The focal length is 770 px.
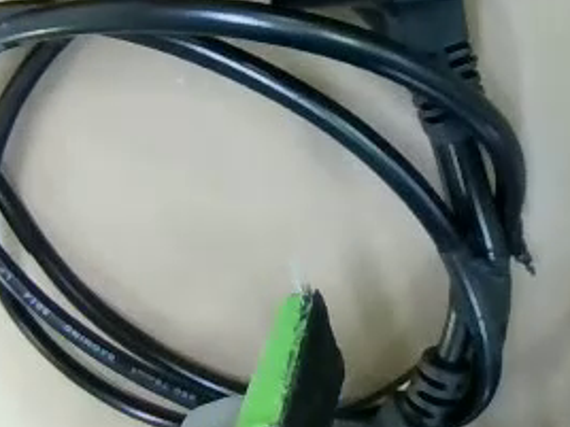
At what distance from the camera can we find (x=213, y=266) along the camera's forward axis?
206mm

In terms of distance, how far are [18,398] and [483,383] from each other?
183 mm

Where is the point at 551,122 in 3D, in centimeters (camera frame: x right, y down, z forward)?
(5.6, -1.9, 15.4)

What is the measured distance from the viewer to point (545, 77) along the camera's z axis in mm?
149

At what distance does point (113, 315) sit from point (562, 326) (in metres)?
0.128

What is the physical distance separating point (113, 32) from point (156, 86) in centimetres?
3.5

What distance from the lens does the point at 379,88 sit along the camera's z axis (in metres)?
0.162

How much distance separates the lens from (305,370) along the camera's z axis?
5.06 inches

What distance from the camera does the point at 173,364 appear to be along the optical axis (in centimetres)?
22.6

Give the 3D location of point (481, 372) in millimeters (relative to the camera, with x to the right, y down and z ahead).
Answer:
(44, 37, 171)

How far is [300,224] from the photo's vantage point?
18.9 cm

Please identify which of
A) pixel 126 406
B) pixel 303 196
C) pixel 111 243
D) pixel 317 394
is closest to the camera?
pixel 317 394

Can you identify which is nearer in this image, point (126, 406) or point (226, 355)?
point (226, 355)

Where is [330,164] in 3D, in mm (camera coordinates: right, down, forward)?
(10, -11, 176)

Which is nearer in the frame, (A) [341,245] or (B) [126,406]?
(A) [341,245]

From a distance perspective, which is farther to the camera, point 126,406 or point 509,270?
point 126,406

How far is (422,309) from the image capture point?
0.192 metres

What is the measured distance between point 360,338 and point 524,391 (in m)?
0.047

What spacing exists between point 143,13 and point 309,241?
7.5 centimetres

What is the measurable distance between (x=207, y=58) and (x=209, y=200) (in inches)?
1.91

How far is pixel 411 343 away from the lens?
0.199m

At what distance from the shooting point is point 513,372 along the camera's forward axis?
196 mm

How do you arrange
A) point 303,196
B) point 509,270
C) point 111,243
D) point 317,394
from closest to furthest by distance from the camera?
point 317,394
point 509,270
point 303,196
point 111,243
